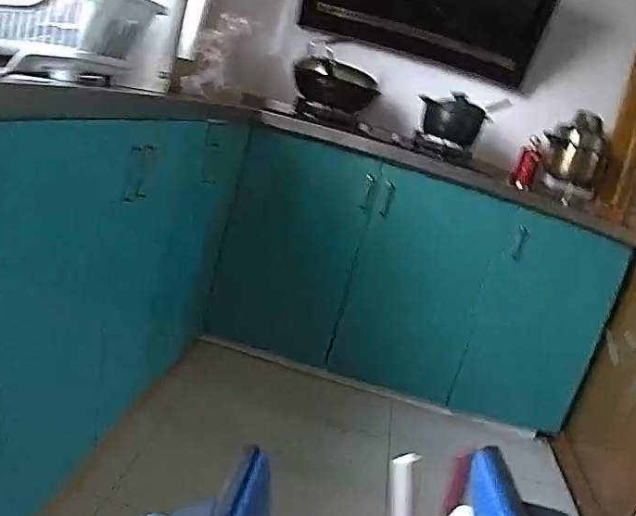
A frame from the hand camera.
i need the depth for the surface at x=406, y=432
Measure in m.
1.64
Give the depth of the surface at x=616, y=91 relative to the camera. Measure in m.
1.97
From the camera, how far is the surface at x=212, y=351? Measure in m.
1.79
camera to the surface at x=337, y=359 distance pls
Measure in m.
1.82
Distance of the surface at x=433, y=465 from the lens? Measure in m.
1.50
